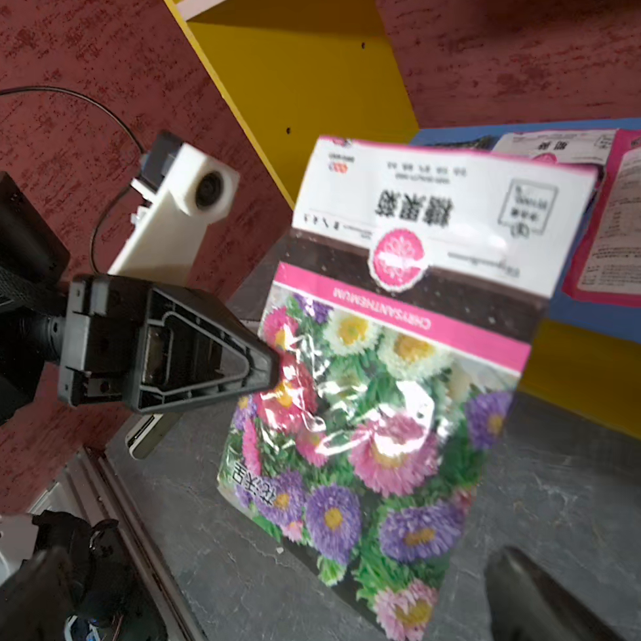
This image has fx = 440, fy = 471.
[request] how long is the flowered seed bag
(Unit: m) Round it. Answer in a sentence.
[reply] The true length of the flowered seed bag, not its pixel size, is 0.17 metres.
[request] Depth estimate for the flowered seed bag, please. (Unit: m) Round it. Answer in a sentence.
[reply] As far as I can tell, the flowered seed bag is 0.17 metres from the camera.
